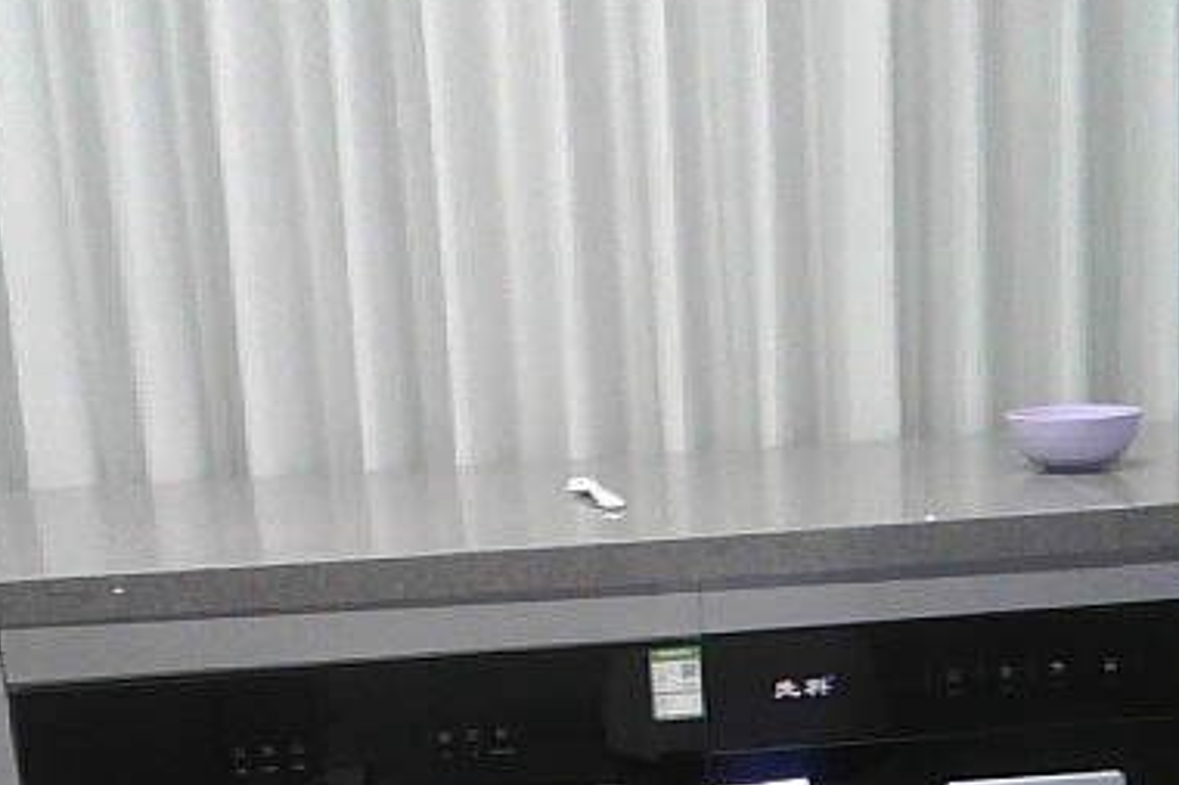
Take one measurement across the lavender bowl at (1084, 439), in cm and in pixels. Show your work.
True size ≈ 11.5 cm
Edges: (1013, 439), (1134, 439)
Apparent size = 1134 - 1013 = 121 px
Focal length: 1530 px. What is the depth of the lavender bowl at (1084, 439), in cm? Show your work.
Distance = focal length · true size / apparent size = 1530 · 11.5 / 121 = 145.4 cm
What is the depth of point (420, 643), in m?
1.305
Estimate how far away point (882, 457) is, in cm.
170.7
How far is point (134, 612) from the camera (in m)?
1.279
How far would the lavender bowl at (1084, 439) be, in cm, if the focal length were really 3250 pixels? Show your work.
Distance = focal length · true size / apparent size = 3250 · 11.5 / 121 = 308.9 cm
